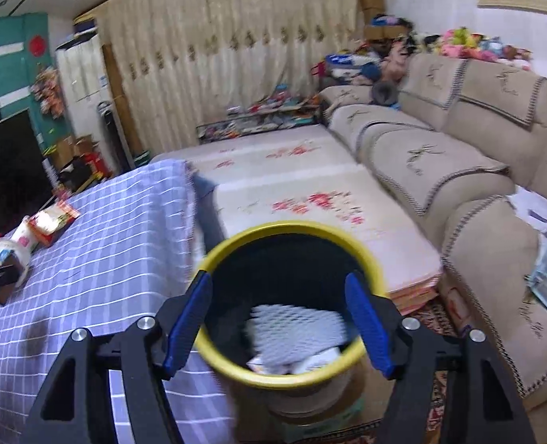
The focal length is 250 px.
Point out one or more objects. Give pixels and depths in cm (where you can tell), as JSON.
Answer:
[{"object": "bin", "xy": [289, 303]}, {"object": "beige sofa", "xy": [480, 175], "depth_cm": 69.1}, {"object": "floral mat", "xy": [301, 199], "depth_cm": 124.8}]

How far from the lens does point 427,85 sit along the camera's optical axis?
4.213ft

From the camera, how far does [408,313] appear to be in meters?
0.818

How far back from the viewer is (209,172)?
1.714 metres

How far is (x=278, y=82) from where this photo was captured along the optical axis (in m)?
2.389

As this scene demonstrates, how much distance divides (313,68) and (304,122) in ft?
2.335

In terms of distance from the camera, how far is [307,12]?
6.123 feet

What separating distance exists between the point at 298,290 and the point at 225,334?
0.442ft

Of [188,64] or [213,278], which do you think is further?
[188,64]

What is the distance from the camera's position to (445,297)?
0.740m

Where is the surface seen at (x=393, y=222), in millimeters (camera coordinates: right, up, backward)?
(524, -7, -986)

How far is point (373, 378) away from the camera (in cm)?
65.6

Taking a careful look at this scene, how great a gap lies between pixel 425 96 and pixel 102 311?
1934 mm

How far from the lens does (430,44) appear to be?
48.25 inches

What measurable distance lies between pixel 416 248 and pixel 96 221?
39.69 inches

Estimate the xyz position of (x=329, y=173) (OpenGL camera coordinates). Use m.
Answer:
(0.334, 0.293, -1.431)

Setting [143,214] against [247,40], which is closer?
[143,214]

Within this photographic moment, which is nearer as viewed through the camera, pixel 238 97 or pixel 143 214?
pixel 143 214
